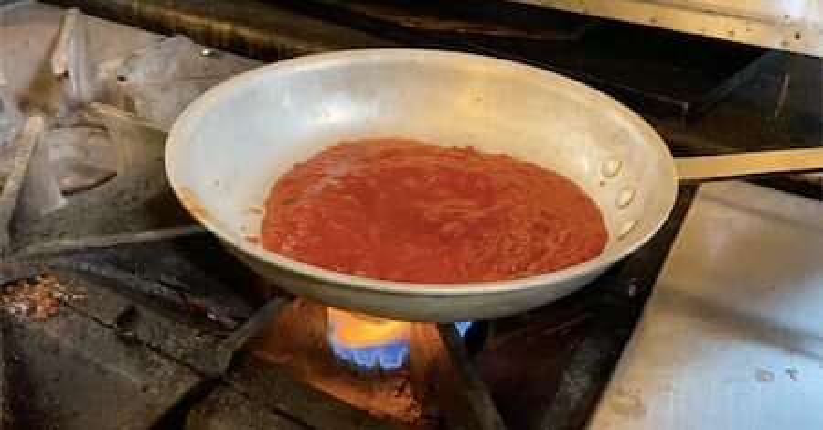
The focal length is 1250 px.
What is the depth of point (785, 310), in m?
0.663
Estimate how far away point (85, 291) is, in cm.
66.3
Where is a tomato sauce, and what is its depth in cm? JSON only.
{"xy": [430, 213], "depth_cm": 63.8}
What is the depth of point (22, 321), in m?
0.652
